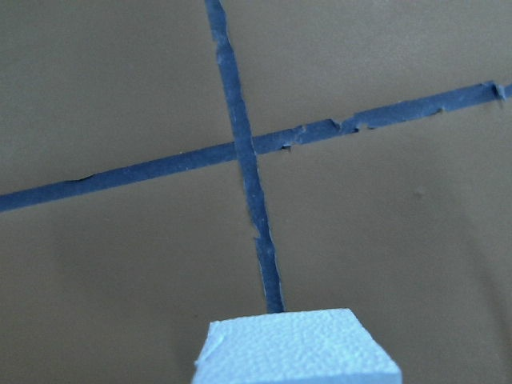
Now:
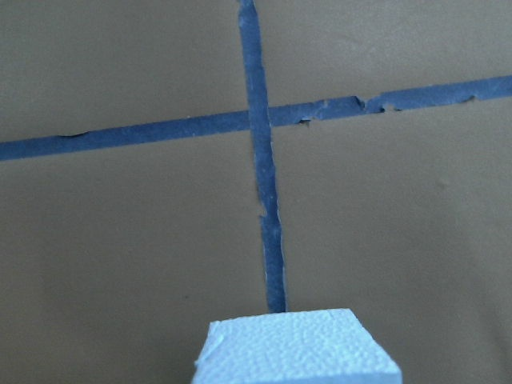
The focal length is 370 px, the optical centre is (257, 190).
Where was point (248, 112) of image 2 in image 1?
[234, 143]
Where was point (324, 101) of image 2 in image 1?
[302, 126]
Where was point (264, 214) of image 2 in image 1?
[257, 236]
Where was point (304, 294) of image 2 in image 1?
[300, 305]
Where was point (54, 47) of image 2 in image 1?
[55, 100]
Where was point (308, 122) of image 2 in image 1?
[289, 147]
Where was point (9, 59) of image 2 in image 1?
[16, 115]
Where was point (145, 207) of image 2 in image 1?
[150, 239]
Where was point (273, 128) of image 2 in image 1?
[258, 156]
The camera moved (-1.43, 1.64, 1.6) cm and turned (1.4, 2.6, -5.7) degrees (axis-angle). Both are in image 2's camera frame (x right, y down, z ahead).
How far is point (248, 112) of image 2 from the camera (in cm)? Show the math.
In image 1: (234, 143)
Lens distortion: small
Corrected for the turn = (234, 143) rotated by (-1.4, -2.6, 5.7) degrees = (222, 149)
Parallax in y = 149 - 112 = 37 px
Pixels from centre = 149 - 190 = -41 px
Depth = (focal length * move down - pixels from centre * move ahead) / parallax = (370 * 1.64 - (-41) * 1.6) / 37 = (606.8 - (-65.6)) / 37 = 672.4 / 37 = 18.2 cm
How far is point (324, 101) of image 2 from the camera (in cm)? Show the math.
In image 1: (302, 126)
Lens distortion: small
Corrected for the turn = (302, 126) rotated by (-1.4, -2.6, 5.7) degrees = (291, 139)
Parallax in y = 139 - 101 = 38 px
Pixels from centre = 139 - 190 = -51 px
Depth = (focal length * move down - pixels from centre * move ahead) / parallax = (370 * 1.64 - (-51) * 1.6) / 38 = (606.8 - (-81.6)) / 38 = 688.4 / 38 = 18.1 cm
